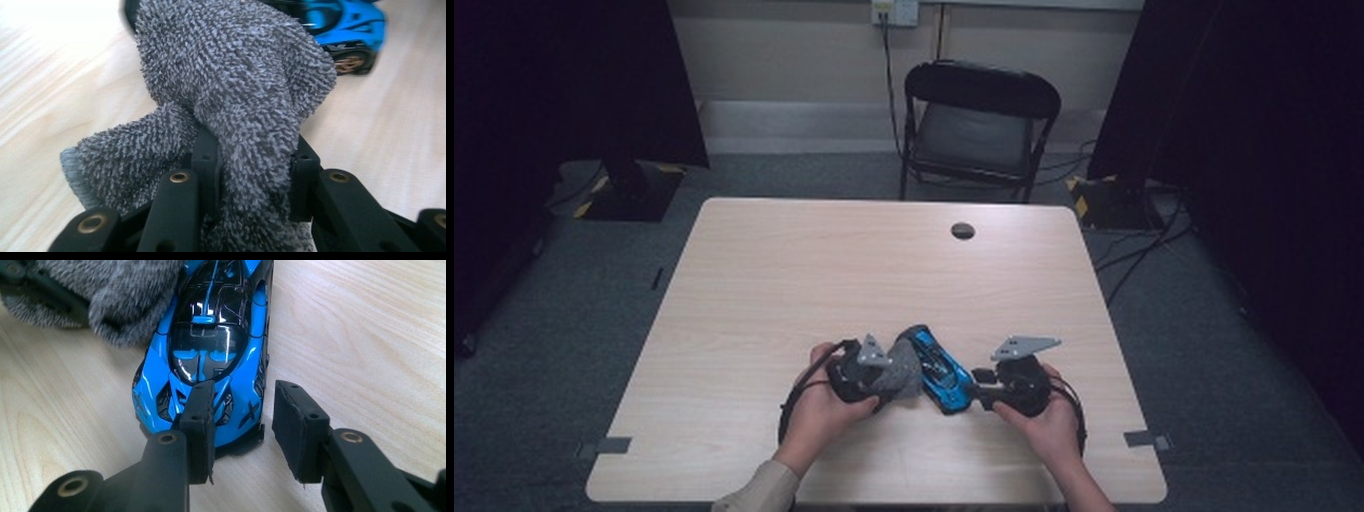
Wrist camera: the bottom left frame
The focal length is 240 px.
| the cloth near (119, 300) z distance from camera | 12.3 centimeters |
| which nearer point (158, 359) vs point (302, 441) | Point (302, 441) |
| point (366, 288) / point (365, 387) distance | 7.8 centimeters |
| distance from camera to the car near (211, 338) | 12.2 centimeters |
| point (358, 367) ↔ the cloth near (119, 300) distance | 13.7 centimeters |
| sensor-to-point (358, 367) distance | 13.4 centimeters |
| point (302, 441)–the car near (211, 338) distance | 7.2 centimeters |
